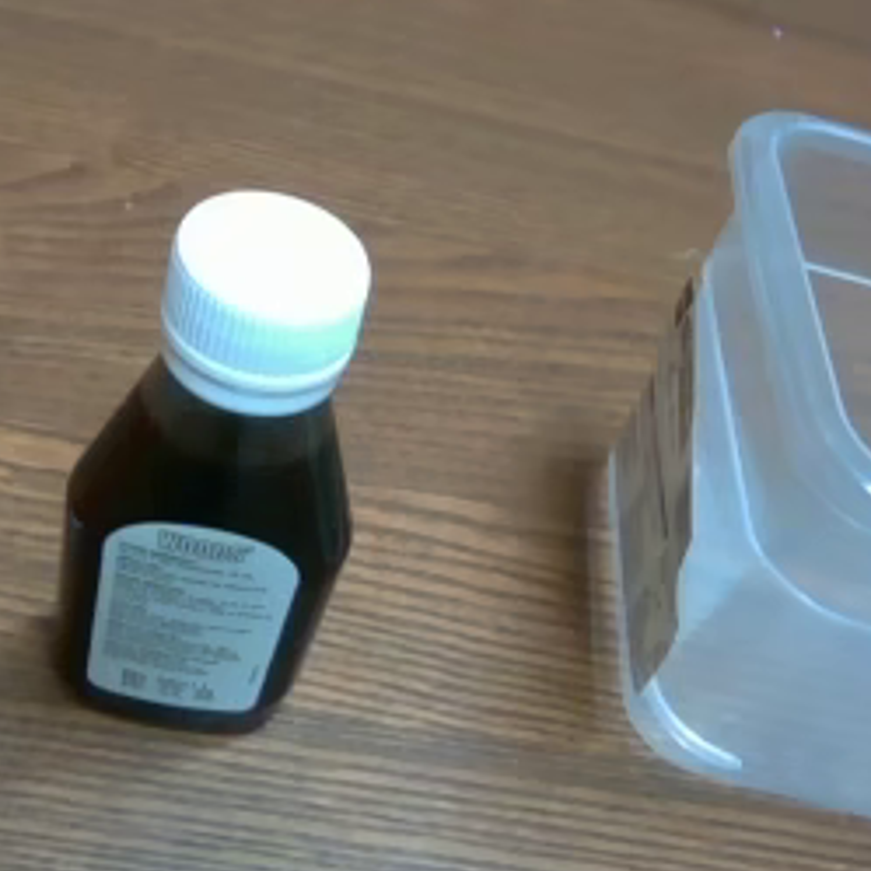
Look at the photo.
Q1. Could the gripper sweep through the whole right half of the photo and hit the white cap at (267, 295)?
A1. No

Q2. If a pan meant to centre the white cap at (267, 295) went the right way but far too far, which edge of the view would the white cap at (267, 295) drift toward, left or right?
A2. Right

